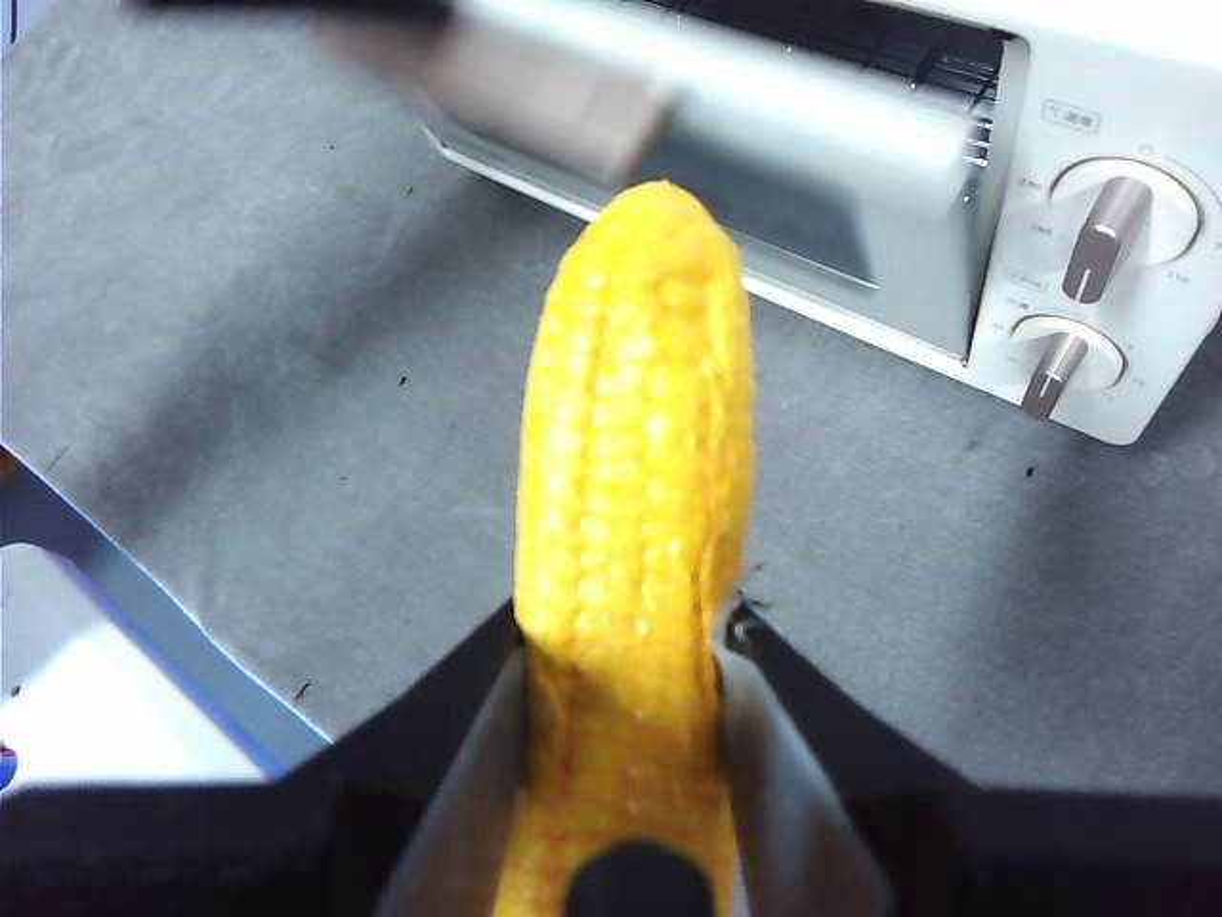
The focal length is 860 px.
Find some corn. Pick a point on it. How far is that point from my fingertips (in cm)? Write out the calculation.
Where the fingertips would meet: at (625, 622), depth ~ 13.4 cm
Corn: at (638, 453), depth ~ 11.3 cm
Forward = object depth - fingertip depth = 11.3 - 13.4 = -2.1 cm
Right of the fingertips ~ 0.2 cm
Down from the fingertips ~ -2.6 cm
Total distance = sqrt(forward**2 + right**2 + down**2) = sqrt((-2.1)**2 + 0.2**2 + (-2.6)**2) = 3.3 cm
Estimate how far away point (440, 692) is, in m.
0.097
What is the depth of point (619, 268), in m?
0.116
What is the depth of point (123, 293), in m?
0.529
